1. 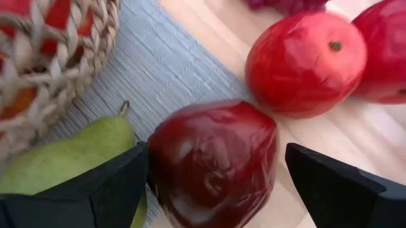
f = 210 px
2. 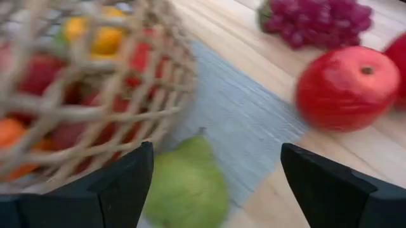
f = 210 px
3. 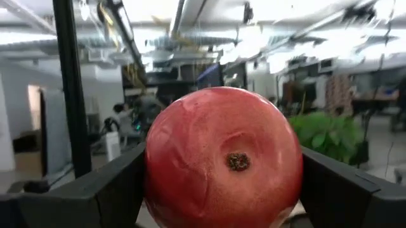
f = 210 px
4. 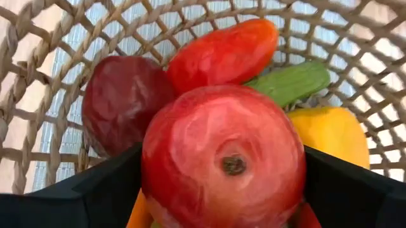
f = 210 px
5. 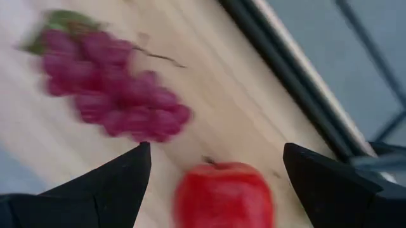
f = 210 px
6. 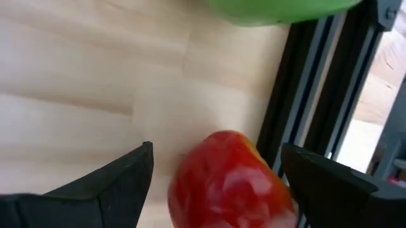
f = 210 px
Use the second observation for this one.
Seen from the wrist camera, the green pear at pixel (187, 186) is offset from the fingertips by 2.1 centimetres to the left.
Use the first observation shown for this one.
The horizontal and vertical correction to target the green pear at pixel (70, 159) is 8.1 centimetres to the left and 0.5 centimetres down.
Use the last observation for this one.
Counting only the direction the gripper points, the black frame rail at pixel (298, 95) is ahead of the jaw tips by 3.0 centimetres.
